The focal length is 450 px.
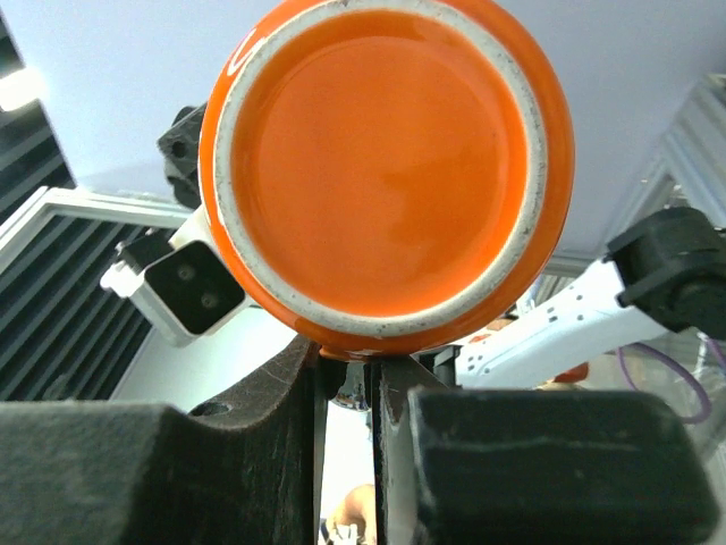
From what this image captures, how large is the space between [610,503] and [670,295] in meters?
0.351

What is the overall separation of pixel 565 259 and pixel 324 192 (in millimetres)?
699

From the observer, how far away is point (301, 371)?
9.2 centimetres

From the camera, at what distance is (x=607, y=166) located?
612mm

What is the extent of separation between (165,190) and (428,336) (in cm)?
72.1

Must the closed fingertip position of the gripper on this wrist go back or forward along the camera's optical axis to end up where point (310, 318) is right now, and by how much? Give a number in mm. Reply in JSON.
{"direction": "back", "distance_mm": 53}

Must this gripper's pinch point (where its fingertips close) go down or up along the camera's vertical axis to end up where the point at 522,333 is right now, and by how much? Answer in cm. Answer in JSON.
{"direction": "down", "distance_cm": 4.3}

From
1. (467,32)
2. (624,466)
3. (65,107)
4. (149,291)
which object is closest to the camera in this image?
(624,466)

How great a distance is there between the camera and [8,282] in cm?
247.1

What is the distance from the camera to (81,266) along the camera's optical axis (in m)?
2.829

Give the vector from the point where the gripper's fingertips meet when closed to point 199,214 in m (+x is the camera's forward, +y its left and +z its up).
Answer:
(0.081, 0.086, 0.045)

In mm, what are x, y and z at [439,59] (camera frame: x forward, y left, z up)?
(91, -14, 43)

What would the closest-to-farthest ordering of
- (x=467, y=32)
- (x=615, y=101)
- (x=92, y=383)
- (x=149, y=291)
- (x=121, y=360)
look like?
1. (x=467, y=32)
2. (x=149, y=291)
3. (x=615, y=101)
4. (x=92, y=383)
5. (x=121, y=360)

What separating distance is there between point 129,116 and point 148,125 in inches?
1.03

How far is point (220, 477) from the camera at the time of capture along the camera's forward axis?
0.153ft

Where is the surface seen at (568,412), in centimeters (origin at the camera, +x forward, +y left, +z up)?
(3.3, -1.5, -1.1)

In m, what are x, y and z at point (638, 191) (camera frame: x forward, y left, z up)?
(0.617, -0.372, 0.109)

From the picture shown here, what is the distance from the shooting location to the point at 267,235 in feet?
0.321

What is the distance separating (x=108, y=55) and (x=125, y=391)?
10.730ft

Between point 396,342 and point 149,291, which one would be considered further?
point 149,291

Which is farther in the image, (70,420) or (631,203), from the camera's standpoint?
(631,203)

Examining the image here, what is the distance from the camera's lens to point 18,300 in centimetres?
245.9

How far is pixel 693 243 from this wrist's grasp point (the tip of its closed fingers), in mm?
287

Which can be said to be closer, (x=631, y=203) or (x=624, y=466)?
(x=624, y=466)

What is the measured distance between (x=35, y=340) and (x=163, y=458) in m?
3.307

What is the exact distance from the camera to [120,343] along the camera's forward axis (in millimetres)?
3287

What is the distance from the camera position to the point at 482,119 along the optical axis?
9.3 centimetres
